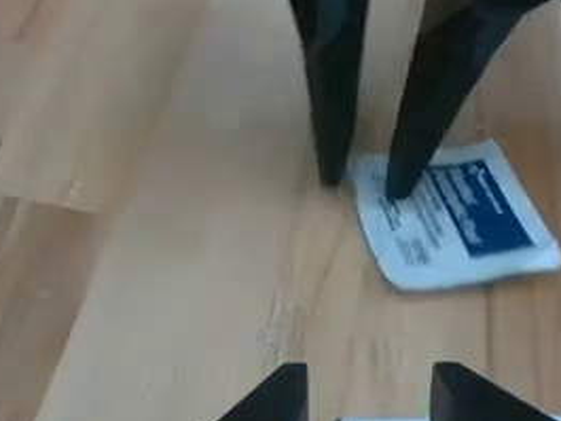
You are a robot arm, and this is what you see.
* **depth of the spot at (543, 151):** 22 centimeters
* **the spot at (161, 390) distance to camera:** 15 centimeters
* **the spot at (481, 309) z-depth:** 17 centimeters
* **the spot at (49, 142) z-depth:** 20 centimeters
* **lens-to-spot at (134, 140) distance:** 20 centimeters
